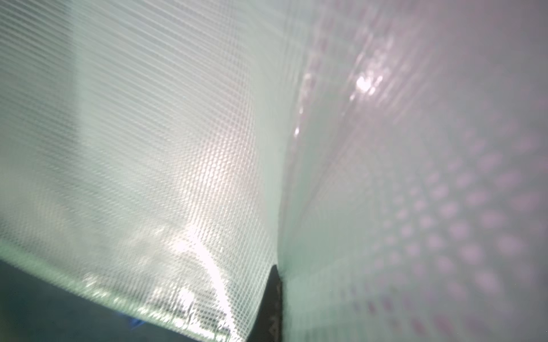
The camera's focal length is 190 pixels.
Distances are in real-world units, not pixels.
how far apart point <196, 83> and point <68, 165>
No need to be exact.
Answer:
About 9 centimetres.
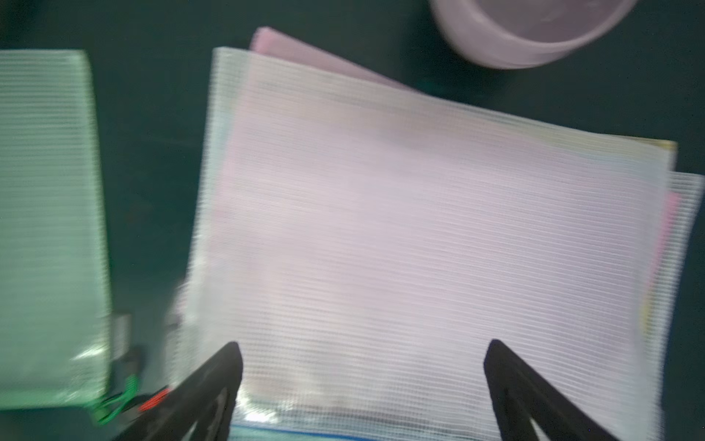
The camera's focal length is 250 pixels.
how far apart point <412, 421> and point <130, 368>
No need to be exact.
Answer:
About 21 centimetres.
